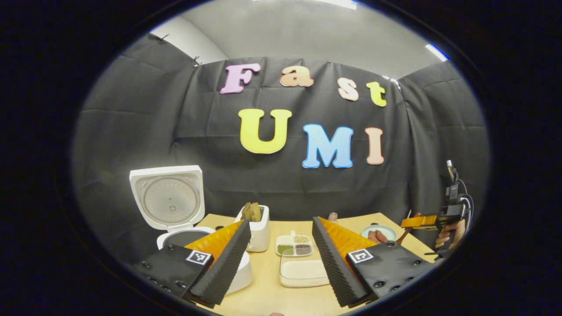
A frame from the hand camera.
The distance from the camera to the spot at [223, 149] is 89.7 centimetres.
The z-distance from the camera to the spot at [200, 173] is 42.2 centimetres.
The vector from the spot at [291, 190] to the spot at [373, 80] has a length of 136.5 centimetres.
